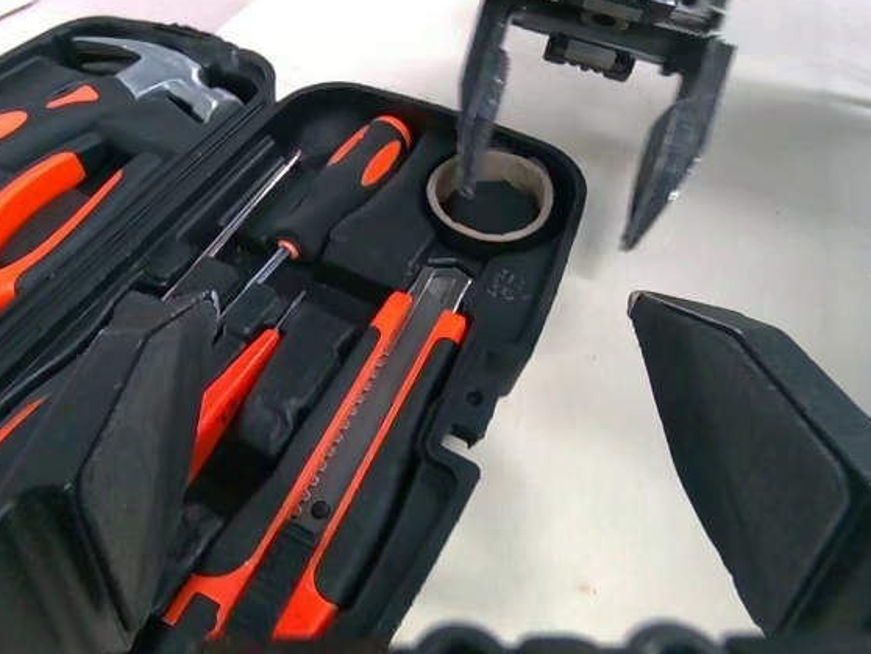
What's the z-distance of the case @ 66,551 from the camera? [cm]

Approx. 6.0 cm.

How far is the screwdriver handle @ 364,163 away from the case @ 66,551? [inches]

Approx. 8.2 in.

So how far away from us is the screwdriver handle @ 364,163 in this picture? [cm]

Approx. 25.3 cm.

